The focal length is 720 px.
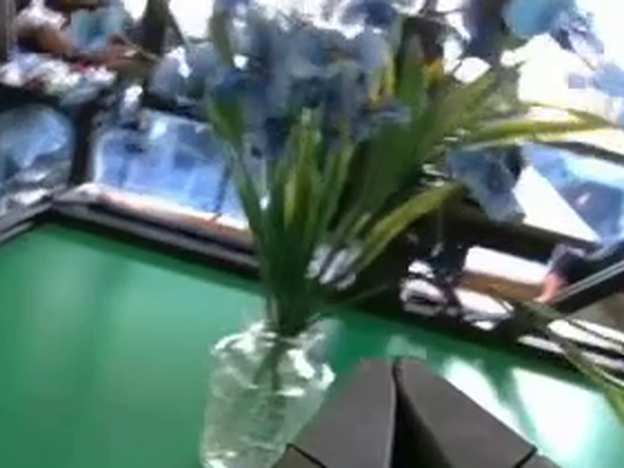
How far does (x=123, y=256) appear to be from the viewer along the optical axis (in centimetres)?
74.5

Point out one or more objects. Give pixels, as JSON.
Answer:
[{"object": "clear vase", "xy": [265, 402]}]

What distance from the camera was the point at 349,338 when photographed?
27.13 inches

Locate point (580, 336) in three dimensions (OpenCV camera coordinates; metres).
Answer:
(0.302, 0.115, 0.796)

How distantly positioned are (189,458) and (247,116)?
0.24 meters

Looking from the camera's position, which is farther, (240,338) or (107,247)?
(107,247)

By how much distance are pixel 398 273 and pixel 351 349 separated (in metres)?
0.12

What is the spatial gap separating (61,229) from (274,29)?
54.8 centimetres

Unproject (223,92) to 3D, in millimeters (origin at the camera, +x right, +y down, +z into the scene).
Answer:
(-37, -60, 306)

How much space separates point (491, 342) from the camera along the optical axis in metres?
0.75

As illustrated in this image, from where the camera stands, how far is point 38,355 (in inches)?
20.56

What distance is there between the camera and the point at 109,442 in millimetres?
445

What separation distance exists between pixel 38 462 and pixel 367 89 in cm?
28.7

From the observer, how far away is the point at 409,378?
0.316 ft

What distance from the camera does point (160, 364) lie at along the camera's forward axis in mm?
554

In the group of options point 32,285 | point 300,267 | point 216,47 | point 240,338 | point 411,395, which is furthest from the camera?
point 32,285

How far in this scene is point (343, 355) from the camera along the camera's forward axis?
2.126 ft

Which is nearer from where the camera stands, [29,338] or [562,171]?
[29,338]
